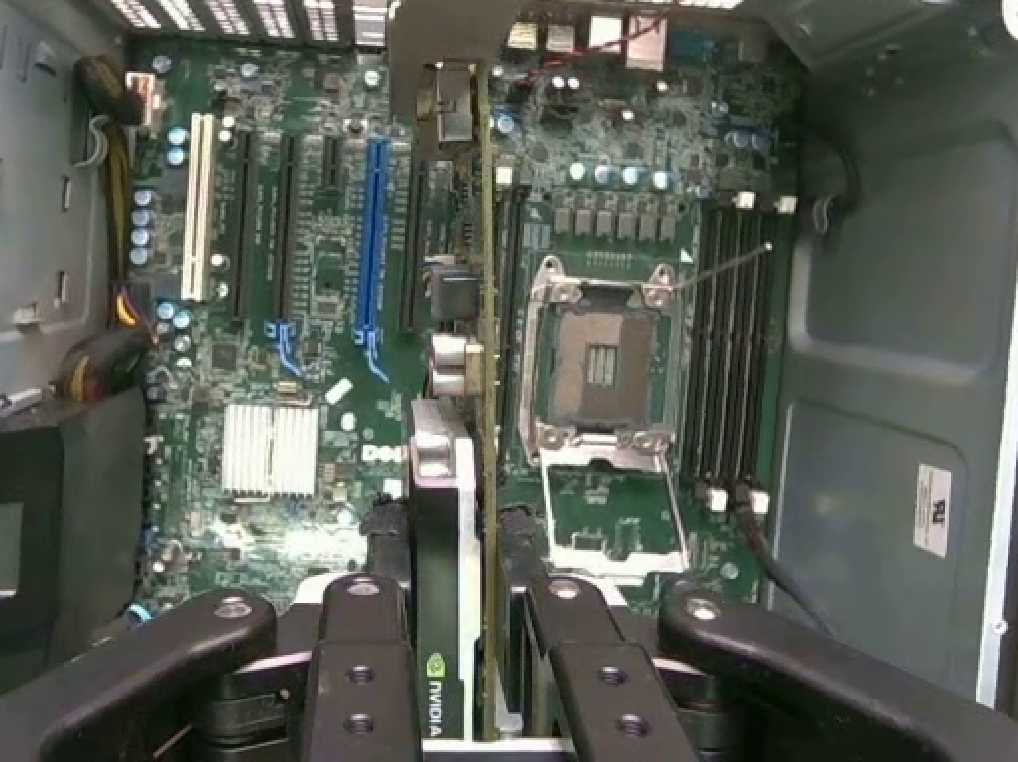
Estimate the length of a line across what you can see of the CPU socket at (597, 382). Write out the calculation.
True span ≈ 8.7 cm
Endpoints: (593, 460), (603, 280)
Span in pixels = √((603 - 593)² + (460 - 280)²) = 180 px
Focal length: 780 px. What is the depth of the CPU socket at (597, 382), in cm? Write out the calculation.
Distance from the camera = focal length · true span / span in pixels = 780 · 8.7 / 180 = 37.7 cm
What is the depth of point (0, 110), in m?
0.254
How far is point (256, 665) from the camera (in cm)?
9.5
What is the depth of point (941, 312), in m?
0.277
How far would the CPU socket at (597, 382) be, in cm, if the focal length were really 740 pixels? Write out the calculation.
Distance from the camera = focal length · true span / span in pixels = 740 · 8.7 / 180 = 35.8 cm
